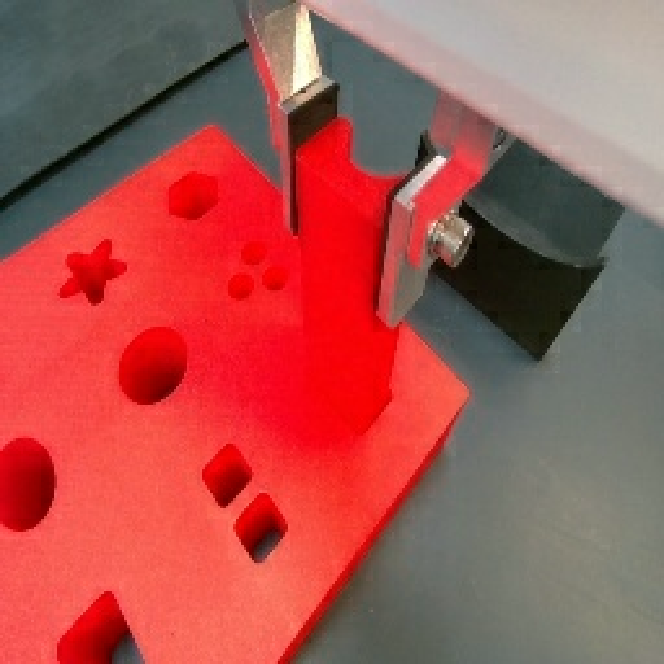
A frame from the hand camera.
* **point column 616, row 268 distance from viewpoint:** 0.311m
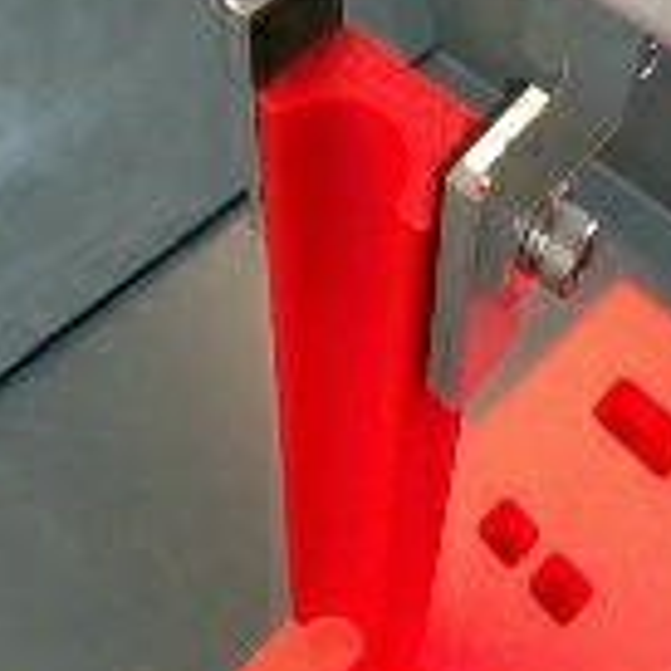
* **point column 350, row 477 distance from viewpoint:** 0.177m
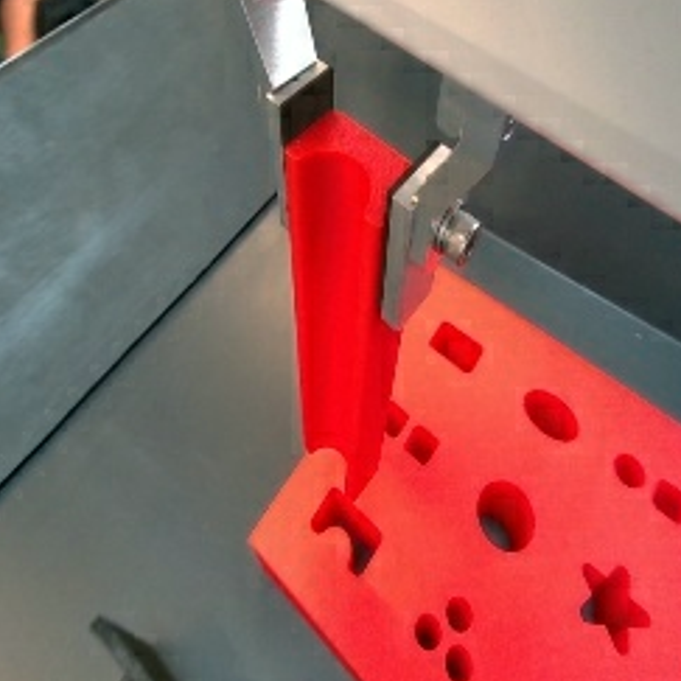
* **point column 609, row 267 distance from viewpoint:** 0.402m
